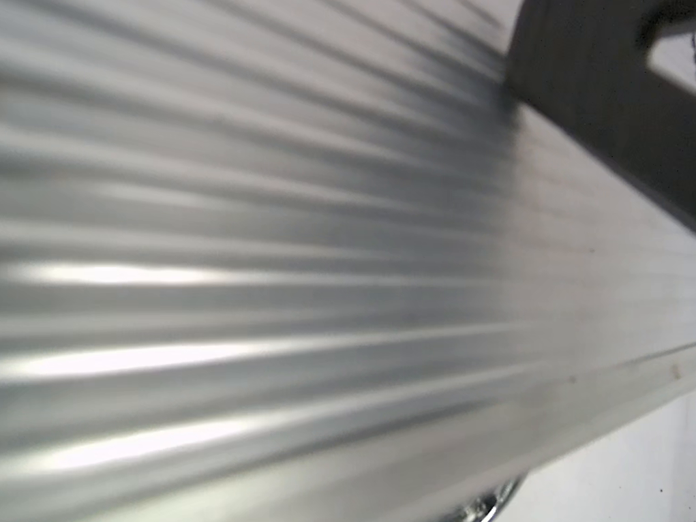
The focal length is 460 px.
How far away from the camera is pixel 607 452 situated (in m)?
0.21

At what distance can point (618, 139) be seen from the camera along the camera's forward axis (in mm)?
54

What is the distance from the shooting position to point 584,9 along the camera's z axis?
5.5 centimetres

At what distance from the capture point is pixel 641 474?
8.93 inches

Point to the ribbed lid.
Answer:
[176, 197]

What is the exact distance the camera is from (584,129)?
0.06 meters
